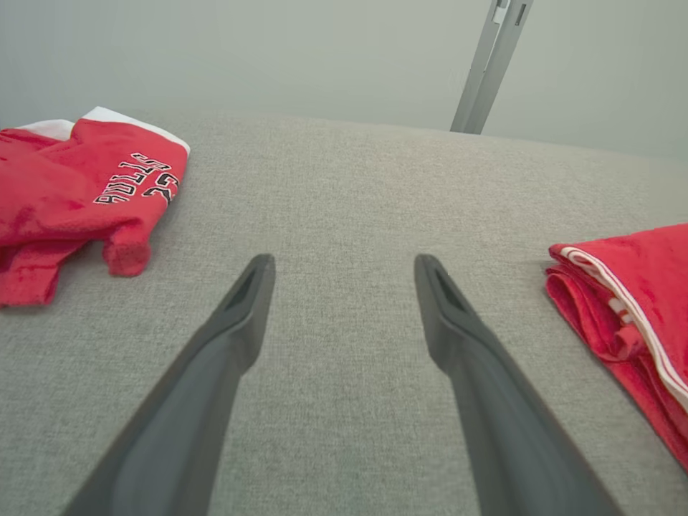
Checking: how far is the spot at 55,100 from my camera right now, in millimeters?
About 655 millimeters
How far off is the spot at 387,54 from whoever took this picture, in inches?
About 25.6 inches
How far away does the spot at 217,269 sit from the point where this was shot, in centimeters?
About 21.6 centimeters
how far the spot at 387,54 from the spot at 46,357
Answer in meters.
About 0.692 meters
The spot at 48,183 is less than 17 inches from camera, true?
Yep
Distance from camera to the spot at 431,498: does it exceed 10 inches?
Nope
